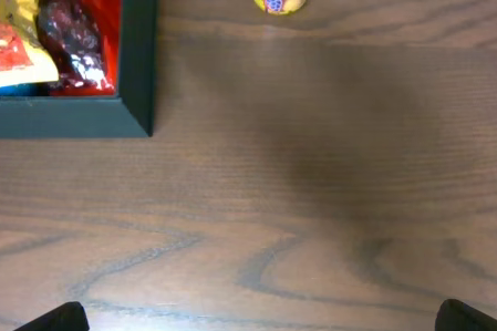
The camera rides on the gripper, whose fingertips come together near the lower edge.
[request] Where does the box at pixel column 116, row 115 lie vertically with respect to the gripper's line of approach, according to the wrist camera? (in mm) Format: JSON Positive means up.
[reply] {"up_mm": 18}
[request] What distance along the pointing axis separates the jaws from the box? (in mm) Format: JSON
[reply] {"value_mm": 186}
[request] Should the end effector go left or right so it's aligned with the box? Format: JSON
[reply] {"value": "left"}
